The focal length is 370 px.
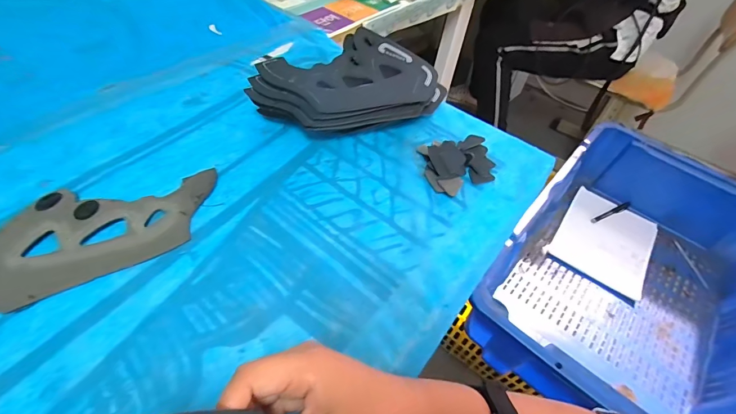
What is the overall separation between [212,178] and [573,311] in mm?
712

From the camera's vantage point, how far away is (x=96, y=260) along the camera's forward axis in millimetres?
334

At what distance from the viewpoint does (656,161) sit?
0.910m

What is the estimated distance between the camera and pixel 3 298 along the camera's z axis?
0.996 feet

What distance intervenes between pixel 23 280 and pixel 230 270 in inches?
6.56

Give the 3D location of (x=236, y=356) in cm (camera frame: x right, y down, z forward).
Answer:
(-10.1, 11.5, 28.6)

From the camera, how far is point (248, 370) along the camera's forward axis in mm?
205

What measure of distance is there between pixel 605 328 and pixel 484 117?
101.1cm

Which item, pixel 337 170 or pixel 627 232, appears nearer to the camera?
pixel 337 170

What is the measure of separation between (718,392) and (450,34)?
3.431ft

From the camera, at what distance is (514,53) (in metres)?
1.407

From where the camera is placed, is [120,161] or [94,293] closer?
[94,293]

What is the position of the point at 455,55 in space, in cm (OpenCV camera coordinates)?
(28.4, -49.0, 121.2)

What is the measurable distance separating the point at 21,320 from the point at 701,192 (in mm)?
1207

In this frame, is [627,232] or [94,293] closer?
[94,293]

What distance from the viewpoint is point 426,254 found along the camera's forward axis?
36.4 centimetres

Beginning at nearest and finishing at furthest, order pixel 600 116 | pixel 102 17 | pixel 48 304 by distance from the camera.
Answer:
pixel 48 304, pixel 102 17, pixel 600 116

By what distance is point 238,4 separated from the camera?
696mm

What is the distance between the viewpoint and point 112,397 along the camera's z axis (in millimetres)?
263

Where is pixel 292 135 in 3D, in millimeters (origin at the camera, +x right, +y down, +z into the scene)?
(-95, -90, 469)

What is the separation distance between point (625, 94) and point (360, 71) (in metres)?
1.384

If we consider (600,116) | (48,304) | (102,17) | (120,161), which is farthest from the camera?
(600,116)

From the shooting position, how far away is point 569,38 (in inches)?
52.31
